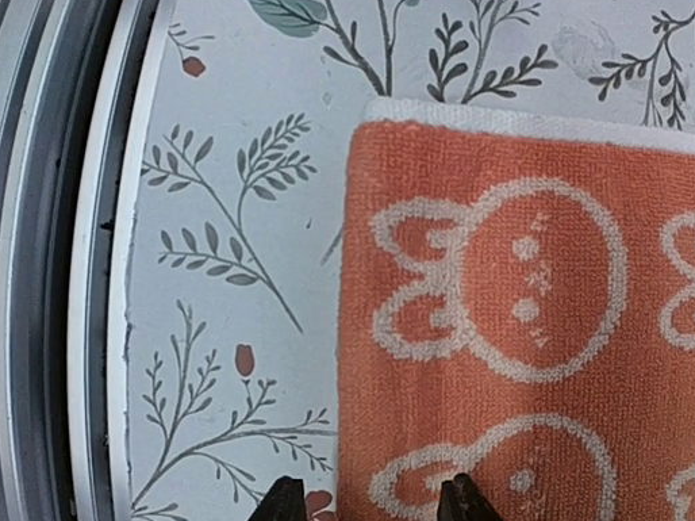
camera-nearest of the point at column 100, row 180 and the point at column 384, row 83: point at column 384, row 83
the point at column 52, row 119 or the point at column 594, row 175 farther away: point at column 52, row 119
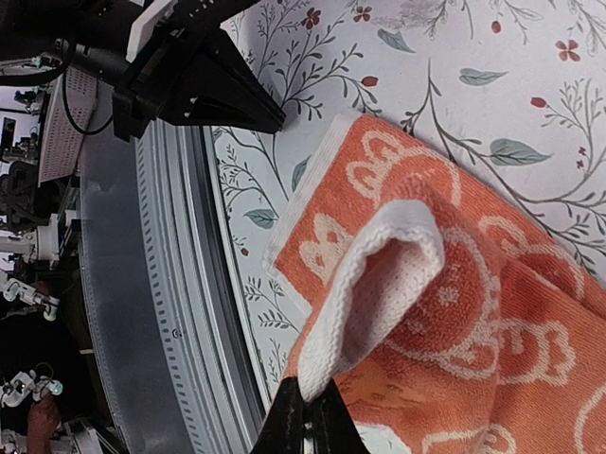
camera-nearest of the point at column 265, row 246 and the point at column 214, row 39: point at column 214, row 39
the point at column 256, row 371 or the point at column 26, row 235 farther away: point at column 26, row 235
